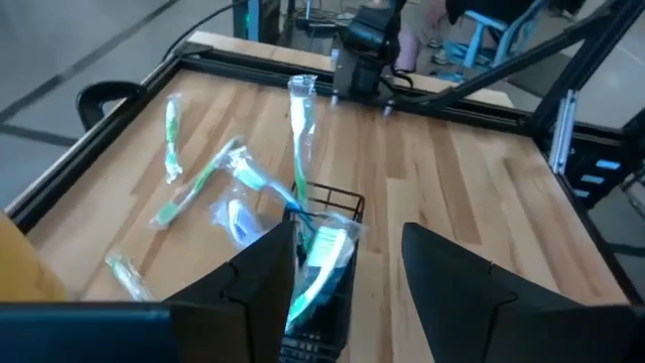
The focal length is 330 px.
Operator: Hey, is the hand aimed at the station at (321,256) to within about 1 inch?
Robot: No
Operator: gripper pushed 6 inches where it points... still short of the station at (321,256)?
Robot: No
